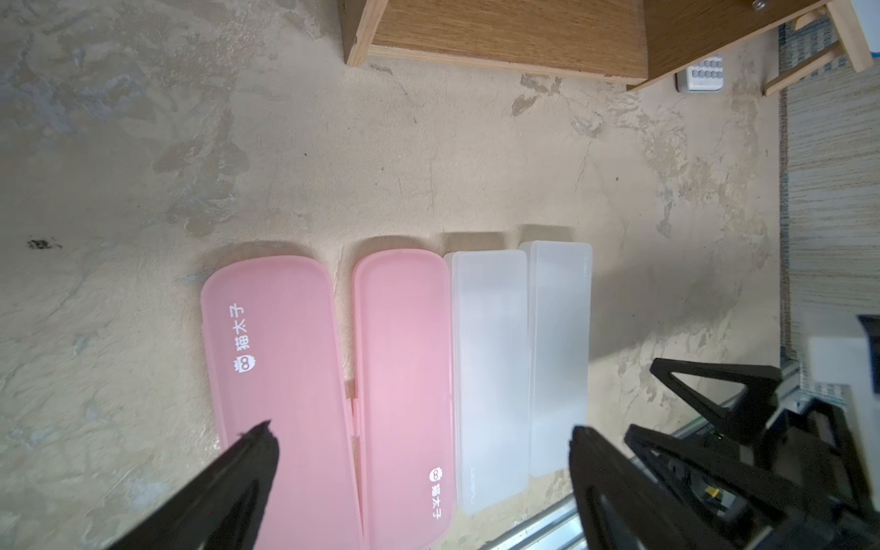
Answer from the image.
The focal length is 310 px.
(1) fingers to the pink case at (401, 279) how far
[centimetres]
Solution: 13.7
